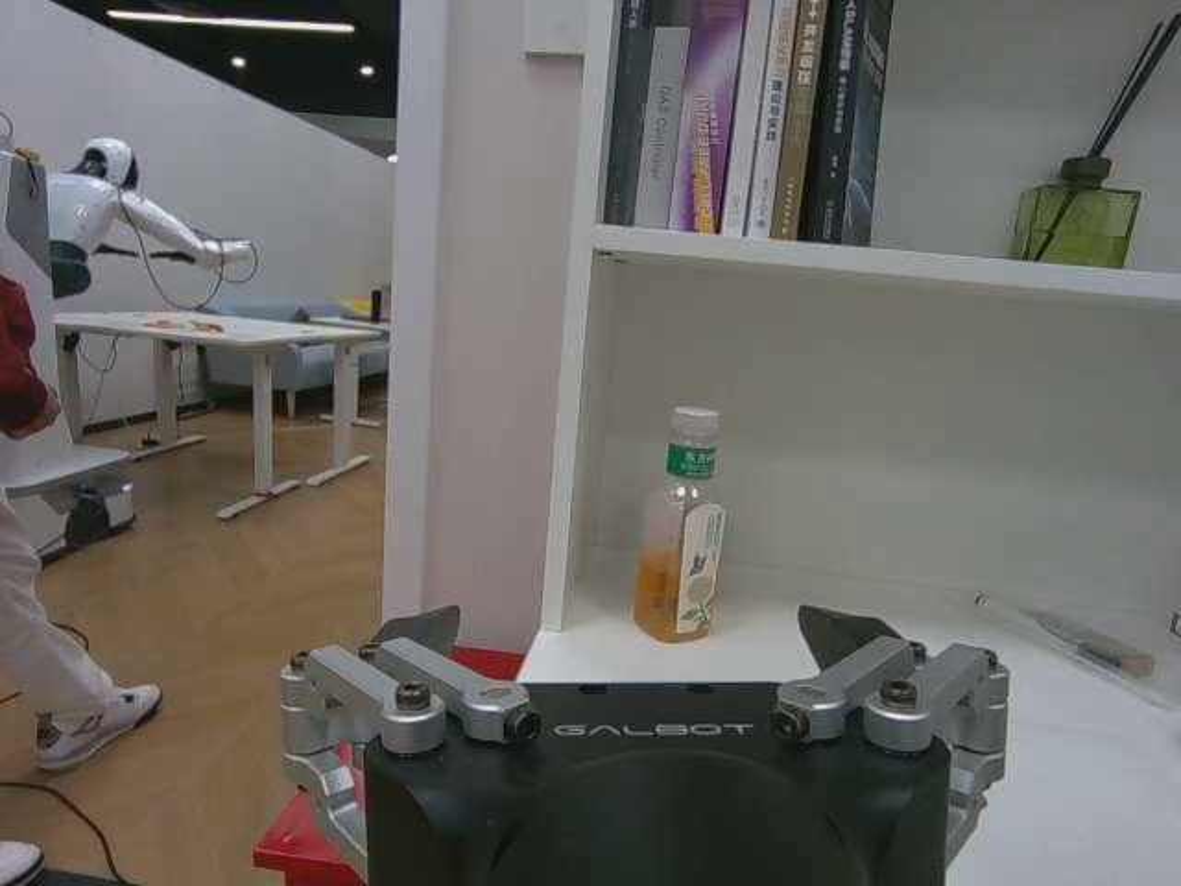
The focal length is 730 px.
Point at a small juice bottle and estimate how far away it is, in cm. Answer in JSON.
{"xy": [683, 515], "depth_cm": 61.3}
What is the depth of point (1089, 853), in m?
0.408
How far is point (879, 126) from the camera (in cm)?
73.0
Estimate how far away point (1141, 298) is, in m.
0.532
